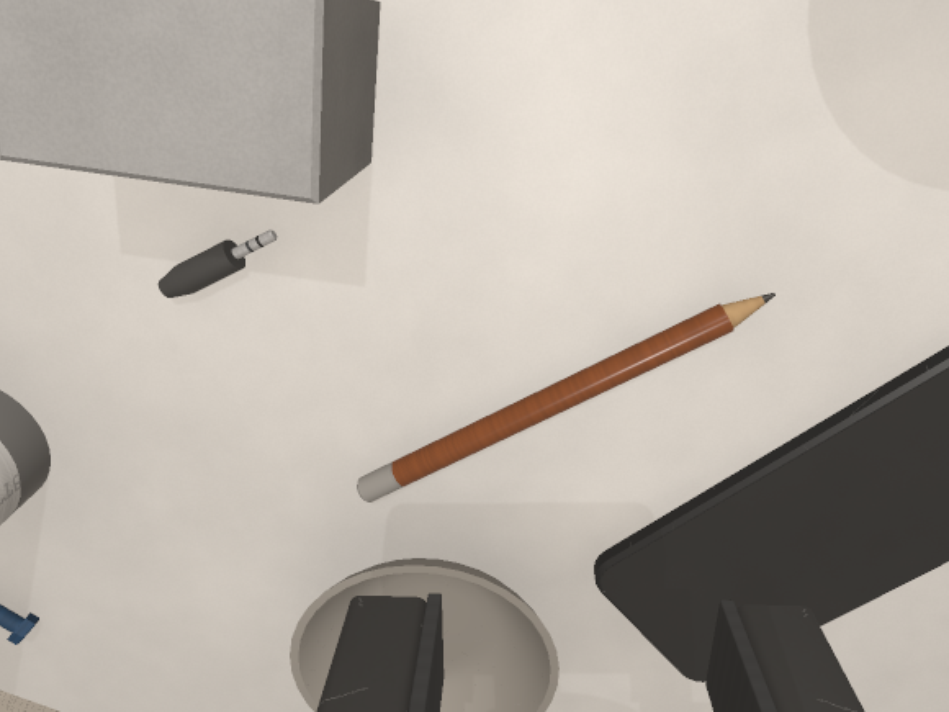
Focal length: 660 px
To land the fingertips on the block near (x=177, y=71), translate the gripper 76 mm left, 90 mm up and 50 mm forward.
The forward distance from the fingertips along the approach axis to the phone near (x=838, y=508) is 97 mm.
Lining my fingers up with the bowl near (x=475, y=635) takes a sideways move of 26 mm left.
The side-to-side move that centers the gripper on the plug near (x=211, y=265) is 99 mm left.
